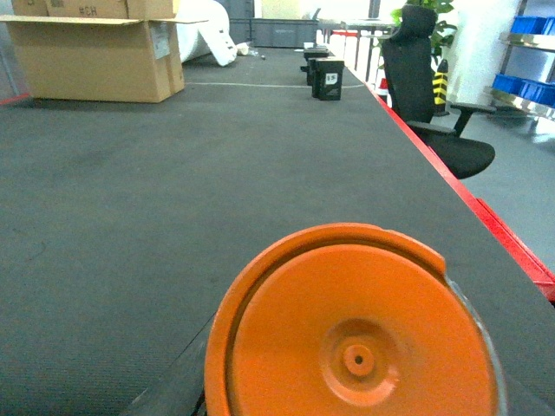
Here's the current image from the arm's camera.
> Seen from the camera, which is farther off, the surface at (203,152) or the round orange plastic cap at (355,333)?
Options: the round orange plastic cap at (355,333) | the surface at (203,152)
the surface at (203,152)
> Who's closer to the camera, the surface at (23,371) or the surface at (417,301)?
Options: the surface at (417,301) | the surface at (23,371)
the surface at (417,301)
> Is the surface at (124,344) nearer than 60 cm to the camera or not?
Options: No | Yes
Yes
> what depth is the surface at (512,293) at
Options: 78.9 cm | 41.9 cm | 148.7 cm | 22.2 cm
41.9 cm
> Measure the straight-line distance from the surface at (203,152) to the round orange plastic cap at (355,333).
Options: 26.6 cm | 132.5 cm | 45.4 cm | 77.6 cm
77.6 cm
